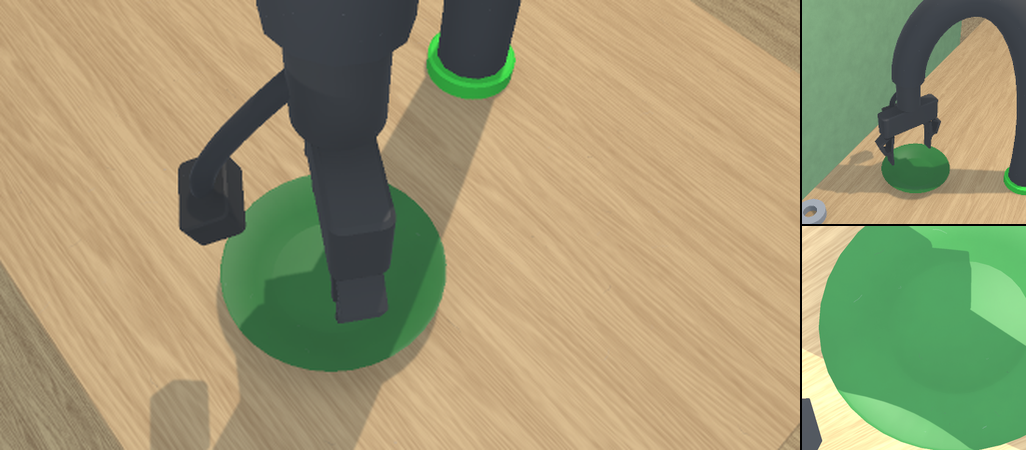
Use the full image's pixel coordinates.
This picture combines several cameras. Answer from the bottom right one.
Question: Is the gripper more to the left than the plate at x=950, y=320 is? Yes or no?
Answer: Yes.

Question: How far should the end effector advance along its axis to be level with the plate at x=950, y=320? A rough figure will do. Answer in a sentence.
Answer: Depth-wise, along the approach, the plate at x=950, y=320 lies in front of the fingers by 8 cm.

